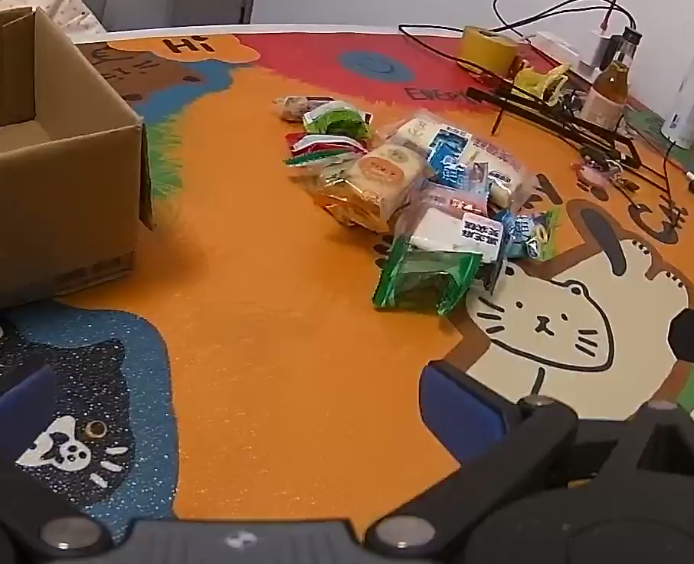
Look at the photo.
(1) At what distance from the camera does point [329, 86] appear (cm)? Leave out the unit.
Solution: 57.7
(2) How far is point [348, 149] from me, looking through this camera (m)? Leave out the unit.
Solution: 0.449
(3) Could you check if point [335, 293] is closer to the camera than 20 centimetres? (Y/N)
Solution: N
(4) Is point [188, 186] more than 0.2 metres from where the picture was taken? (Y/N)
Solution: Y
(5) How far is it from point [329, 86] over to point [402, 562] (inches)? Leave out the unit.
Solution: 22.4
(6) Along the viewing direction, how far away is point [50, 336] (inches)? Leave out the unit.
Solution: 10.7
